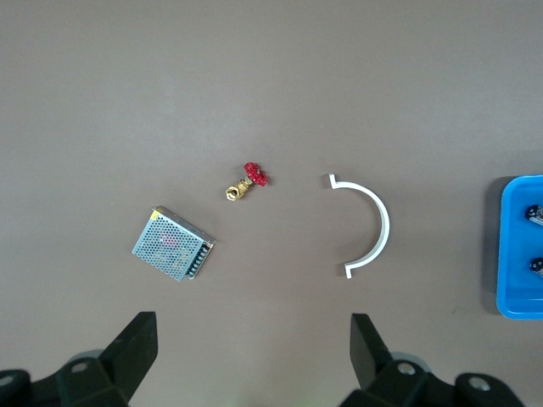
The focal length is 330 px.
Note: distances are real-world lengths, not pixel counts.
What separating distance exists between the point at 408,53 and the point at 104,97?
1.841ft

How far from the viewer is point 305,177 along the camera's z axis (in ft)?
2.022

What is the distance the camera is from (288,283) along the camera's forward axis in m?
0.652

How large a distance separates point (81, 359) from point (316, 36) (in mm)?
598

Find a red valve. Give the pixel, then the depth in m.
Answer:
(248,181), 0.598 m

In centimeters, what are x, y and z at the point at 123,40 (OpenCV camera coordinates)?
(-27.8, -30.8, 60.0)

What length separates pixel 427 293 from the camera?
63.4 centimetres

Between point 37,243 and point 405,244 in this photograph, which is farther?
point 37,243

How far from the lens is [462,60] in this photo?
563 millimetres

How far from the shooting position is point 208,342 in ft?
2.253

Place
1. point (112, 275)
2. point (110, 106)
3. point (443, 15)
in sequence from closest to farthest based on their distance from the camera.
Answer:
point (443, 15)
point (110, 106)
point (112, 275)

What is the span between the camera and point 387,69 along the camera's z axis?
574 mm

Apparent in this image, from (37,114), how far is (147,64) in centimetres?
24.3

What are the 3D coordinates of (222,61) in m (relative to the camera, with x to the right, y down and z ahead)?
(-0.093, -0.264, 0.593)

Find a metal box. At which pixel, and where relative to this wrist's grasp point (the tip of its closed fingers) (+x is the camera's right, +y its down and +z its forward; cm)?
(171, 244), offset (-18.4, 0.9, 46.0)

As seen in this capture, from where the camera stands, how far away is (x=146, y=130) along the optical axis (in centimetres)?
62.4

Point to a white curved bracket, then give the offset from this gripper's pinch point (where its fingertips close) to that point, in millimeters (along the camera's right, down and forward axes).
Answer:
(385,227), offset (212, -25, 431)

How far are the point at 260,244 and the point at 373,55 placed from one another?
0.400 metres

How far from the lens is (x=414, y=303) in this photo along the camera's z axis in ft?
2.097

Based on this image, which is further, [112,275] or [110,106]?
[112,275]
